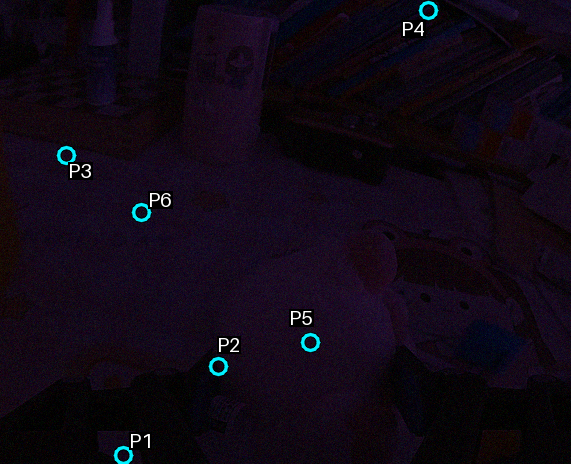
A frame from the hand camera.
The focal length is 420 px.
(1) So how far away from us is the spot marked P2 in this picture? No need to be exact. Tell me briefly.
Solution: Depth: 12cm.
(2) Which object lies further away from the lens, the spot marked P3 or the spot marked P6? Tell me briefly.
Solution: The spot marked P3 is further away.
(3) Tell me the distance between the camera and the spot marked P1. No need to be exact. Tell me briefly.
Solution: Approximately 18cm.
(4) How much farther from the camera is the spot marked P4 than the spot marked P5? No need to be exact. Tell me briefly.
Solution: The spot marked P4 is farther by 37cm.
